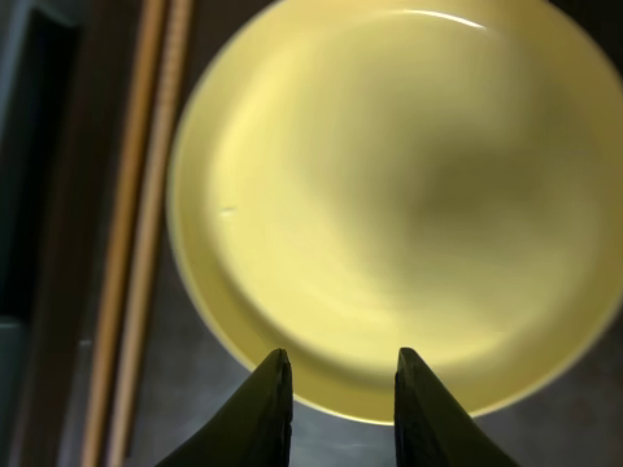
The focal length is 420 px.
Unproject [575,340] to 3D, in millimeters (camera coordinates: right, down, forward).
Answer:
(98, 40, 150)

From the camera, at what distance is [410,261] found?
0.178 meters

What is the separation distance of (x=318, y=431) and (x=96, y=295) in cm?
12.3

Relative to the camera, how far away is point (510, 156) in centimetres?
17.3

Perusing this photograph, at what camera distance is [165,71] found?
21.0 cm

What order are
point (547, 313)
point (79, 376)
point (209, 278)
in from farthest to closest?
point (79, 376) > point (209, 278) > point (547, 313)

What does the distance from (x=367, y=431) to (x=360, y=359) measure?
0.099 ft

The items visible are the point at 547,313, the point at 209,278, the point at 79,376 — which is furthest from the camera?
the point at 79,376

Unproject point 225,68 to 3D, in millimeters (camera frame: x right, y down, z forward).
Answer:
(-38, -73, 188)

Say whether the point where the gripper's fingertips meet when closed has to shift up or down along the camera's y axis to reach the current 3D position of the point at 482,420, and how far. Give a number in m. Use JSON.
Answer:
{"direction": "down", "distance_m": 0.042}

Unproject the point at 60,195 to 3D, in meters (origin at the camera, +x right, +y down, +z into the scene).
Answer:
(-0.124, -0.019, 0.216)

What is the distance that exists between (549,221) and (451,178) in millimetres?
44

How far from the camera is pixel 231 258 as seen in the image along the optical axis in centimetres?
19.2

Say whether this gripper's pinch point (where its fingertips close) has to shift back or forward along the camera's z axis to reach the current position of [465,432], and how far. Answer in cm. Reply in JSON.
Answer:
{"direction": "back", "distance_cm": 3.6}

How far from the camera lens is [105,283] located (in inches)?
8.14

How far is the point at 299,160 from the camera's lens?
0.627ft

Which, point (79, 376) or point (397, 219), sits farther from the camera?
point (79, 376)

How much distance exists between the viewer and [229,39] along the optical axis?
0.208m

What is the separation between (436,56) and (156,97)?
0.135m

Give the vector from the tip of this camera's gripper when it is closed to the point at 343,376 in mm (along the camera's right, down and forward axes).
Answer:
(8, 26, 82)

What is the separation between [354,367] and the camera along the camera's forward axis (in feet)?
0.583

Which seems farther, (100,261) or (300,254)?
(100,261)

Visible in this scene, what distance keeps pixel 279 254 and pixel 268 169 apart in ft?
0.129

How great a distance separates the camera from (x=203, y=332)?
0.641 ft

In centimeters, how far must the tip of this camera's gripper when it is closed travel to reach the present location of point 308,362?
8.8

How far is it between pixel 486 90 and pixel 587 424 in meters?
0.143

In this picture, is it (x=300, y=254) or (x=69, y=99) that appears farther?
(x=69, y=99)
